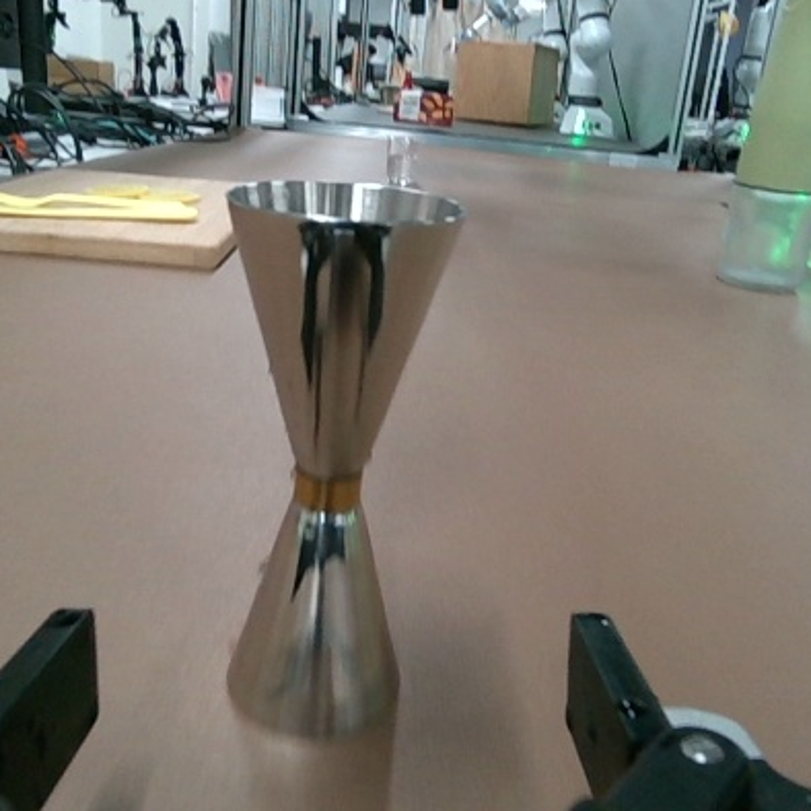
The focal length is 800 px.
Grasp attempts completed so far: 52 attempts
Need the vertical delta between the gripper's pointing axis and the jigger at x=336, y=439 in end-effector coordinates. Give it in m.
0.039 meters up.
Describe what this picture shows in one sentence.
A shiny metal hourglass-shaped jigger stands on a brown table between two black gripper fingers, with a wooden board holding yellow utensils and some robotic equipment in the background.
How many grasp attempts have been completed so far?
So far, 52 grasp attempts have been completed.
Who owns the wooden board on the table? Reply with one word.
Unknown
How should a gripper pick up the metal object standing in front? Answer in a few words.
Gently, around its narrow waist.
